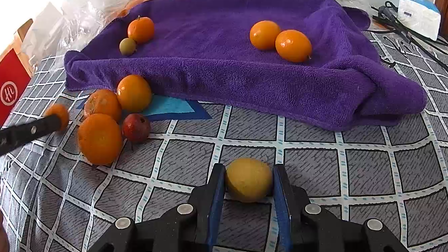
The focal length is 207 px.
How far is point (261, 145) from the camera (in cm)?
14.0
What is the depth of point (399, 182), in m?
0.11
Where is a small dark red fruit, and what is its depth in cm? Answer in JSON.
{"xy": [136, 127], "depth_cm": 13.9}
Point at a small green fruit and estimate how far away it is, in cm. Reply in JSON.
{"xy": [128, 46], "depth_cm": 22.7}
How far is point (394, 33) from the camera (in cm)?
24.7
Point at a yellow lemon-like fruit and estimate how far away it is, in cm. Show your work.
Location: (249, 179)
Opposite edges: (249, 157), (249, 203)
Size in pixels = 203 - 157 = 46 px
Actual size ≈ 2.5 cm
Distance = focal length × actual size / size in pixels = 207 × 2.5 / 46 = 11.2 cm
